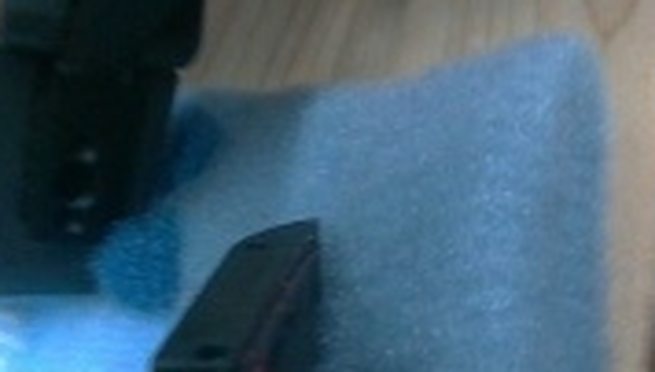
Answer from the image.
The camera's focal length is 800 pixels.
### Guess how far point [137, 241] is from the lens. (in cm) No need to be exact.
10 cm

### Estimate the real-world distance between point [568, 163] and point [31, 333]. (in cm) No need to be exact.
7 cm

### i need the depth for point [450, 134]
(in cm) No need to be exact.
10 cm

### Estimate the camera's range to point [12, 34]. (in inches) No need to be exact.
3 in

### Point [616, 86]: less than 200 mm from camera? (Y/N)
Y

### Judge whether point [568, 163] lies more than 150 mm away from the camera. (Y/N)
N

